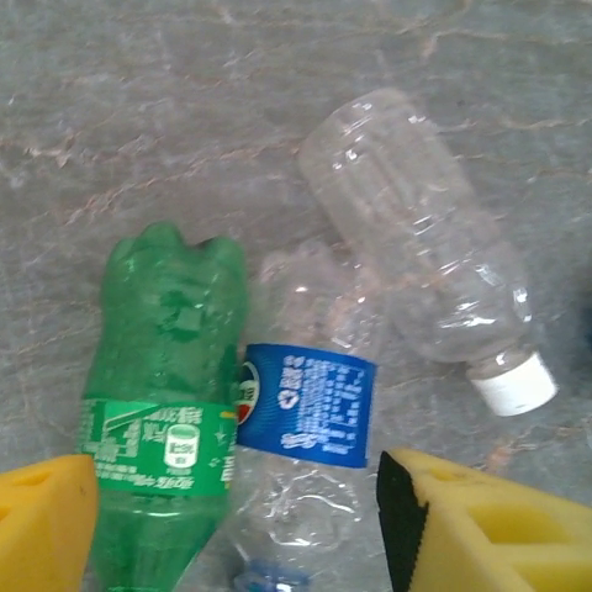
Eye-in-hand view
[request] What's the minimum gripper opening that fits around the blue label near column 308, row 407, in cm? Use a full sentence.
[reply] Edge to edge, the blue label near column 308, row 407 spans 4.6 cm.
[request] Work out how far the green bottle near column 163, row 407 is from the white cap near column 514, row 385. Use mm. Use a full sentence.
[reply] The real-world distance between the green bottle near column 163, row 407 and the white cap near column 514, row 385 is approximately 160 mm.
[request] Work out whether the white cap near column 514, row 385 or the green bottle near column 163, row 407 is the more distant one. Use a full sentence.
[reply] From the camera's viewpoint, the farther of the white cap near column 514, row 385 and the green bottle near column 163, row 407 is the white cap.
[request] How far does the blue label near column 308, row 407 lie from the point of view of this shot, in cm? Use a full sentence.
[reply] The z-distance from the camera to the blue label near column 308, row 407 is 17.8 cm.
